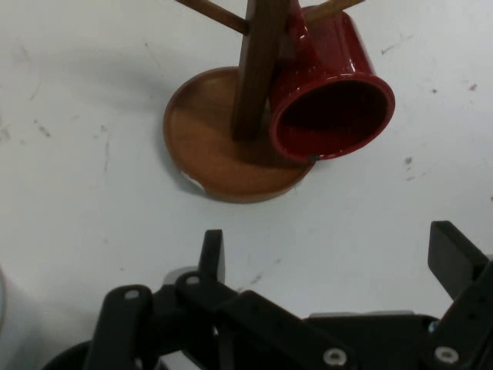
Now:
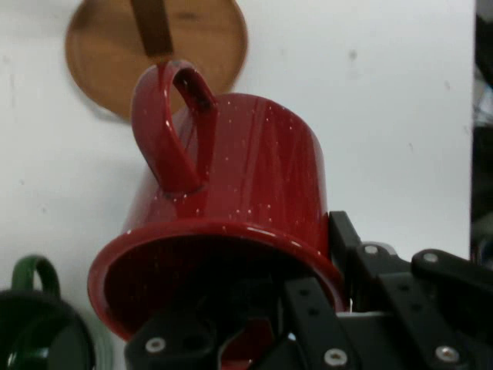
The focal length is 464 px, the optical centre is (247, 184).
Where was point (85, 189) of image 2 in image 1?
[165, 252]
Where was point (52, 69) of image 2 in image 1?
[145, 142]
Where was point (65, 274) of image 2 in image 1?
hidden
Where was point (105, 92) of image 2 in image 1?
[195, 166]
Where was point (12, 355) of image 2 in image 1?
out of view
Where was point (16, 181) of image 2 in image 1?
[101, 238]
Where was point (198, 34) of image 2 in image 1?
hidden
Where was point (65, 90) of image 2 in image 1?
[154, 161]
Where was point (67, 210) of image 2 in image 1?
[146, 271]
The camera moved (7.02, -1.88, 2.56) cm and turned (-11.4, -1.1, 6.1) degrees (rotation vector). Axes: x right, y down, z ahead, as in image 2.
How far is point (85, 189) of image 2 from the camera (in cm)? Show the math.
Same point in image 1: (165, 252)
Lens distortion: small
Corrected for the turn = (165, 252) rotated by (11.4, 1.1, -6.1) degrees = (178, 167)
Shift in x = 178 − 85 = 93 px
Pixels from centre = 178 − 247 = -69 px
Depth = (focal length × move right − pixels from centre × move ahead) / shift = (464 × 7.02 − (-69) × 2.56) / 93 = (3257.28 − (-176.64)) / 93 = 3433.92 / 93 = 36.9 cm
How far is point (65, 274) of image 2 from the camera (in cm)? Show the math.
Same point in image 1: hidden, so can't triangulate
Estimated depth ≈ 35.2 cm
